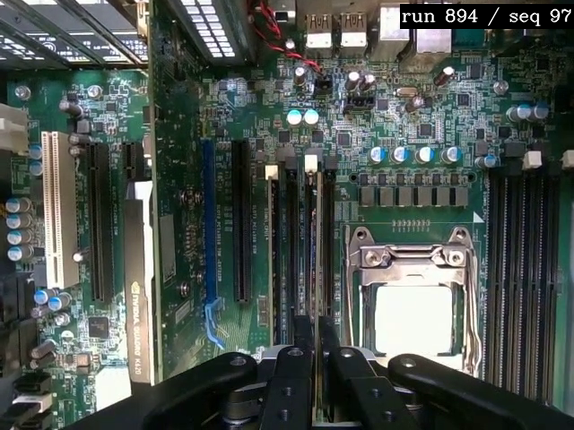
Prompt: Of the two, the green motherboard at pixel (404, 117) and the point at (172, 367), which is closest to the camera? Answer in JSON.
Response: {"value": "point at (172, 367)"}

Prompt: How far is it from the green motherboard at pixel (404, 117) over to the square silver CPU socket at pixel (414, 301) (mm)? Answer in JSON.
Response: {"value_mm": 103}

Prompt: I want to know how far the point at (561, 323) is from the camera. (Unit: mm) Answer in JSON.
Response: {"value_mm": 199}

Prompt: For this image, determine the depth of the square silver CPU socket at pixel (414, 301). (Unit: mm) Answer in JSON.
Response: {"value_mm": 196}

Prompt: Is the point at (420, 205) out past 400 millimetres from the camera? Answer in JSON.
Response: {"value": false}

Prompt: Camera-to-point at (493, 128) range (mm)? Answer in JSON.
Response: {"value_mm": 196}

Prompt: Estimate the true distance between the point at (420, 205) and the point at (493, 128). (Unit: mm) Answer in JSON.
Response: {"value_mm": 61}

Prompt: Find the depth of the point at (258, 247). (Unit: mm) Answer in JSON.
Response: {"value_mm": 204}

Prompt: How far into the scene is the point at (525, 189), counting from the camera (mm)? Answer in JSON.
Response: {"value_mm": 197}

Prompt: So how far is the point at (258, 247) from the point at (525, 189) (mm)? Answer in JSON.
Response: {"value_mm": 154}

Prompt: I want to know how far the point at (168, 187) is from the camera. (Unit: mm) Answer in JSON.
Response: {"value_mm": 142}

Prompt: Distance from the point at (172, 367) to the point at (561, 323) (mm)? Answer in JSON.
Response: {"value_mm": 211}

